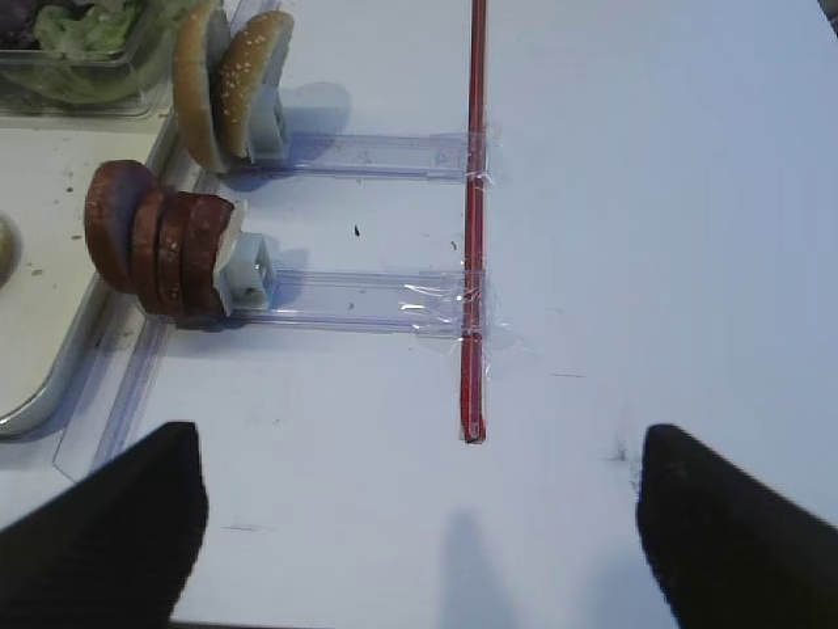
Query: The distance from the gripper fingertips to the red strip @ column 475, row 197 is what? Reply in plain English.
Result: The red strip @ column 475, row 197 lies roughly 27.2cm from the fingertips.
